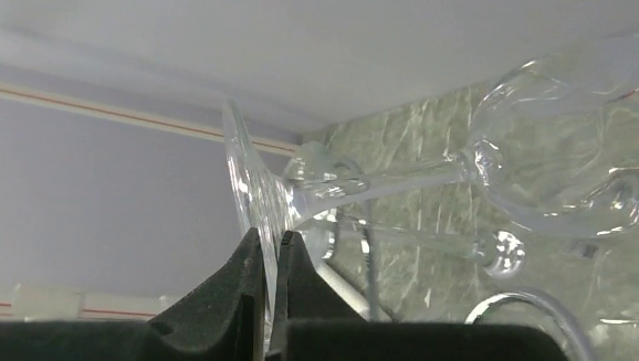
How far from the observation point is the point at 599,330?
43.7 cm

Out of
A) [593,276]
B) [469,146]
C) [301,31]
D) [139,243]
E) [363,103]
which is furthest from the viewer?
[139,243]

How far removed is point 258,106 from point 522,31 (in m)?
0.580

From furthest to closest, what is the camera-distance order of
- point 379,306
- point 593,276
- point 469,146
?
point 379,306
point 469,146
point 593,276

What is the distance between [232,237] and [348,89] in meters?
0.481

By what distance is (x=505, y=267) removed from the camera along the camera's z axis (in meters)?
0.538

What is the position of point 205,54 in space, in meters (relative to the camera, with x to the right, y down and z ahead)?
(-0.174, -0.191, 0.718)

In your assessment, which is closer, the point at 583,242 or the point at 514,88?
the point at 583,242

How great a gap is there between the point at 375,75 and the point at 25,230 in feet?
2.379

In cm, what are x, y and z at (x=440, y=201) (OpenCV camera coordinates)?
(16.3, 2.8, 65.9)

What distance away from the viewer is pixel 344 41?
585 mm

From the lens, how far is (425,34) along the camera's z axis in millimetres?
533

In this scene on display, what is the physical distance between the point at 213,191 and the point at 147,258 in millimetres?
201

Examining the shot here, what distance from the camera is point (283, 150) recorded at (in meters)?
0.977

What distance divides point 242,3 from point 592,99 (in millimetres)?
374

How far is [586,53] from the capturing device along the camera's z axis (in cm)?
50.5

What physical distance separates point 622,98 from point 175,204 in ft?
2.728

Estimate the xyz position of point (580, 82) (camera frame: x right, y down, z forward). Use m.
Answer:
(0.266, -0.101, 0.499)

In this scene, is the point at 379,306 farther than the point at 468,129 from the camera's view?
Yes

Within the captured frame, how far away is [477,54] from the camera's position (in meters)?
0.559

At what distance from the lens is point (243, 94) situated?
90.3 cm

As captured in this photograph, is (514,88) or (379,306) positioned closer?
(514,88)

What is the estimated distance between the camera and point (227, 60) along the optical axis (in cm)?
72.6
